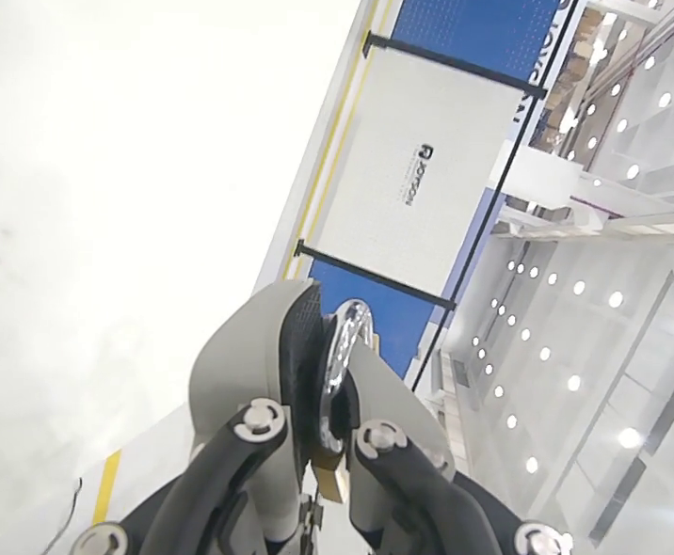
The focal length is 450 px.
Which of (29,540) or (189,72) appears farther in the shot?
(29,540)

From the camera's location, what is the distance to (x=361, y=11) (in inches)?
108.55

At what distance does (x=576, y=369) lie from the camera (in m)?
7.926

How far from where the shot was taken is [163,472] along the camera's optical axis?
2416 millimetres

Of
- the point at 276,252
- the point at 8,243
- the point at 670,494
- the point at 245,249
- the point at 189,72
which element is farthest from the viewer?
the point at 670,494

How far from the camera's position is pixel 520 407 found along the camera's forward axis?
8.754 metres

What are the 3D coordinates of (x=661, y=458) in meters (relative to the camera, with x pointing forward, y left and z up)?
(5.895, -4.517, -2.495)

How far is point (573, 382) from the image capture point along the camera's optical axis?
25.692ft

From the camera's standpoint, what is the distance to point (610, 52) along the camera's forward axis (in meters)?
8.746

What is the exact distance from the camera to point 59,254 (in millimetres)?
258

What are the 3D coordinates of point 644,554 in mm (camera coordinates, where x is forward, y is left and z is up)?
(5504, -4137, -3689)

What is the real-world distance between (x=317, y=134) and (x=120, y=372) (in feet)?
8.693

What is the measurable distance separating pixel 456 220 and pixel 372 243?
585 mm

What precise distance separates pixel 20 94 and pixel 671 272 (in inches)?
338.69

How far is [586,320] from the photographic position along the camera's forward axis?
816.3 centimetres

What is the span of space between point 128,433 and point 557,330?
9510mm

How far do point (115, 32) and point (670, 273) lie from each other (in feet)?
28.038

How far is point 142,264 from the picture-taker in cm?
34.6

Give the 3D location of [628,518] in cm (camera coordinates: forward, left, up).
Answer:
(595.4, -416.5, -341.6)

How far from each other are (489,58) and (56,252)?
319.6cm

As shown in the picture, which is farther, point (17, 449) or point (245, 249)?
point (245, 249)

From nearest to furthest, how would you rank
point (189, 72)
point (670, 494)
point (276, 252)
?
point (189, 72) → point (276, 252) → point (670, 494)

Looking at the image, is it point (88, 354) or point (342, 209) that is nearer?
point (88, 354)
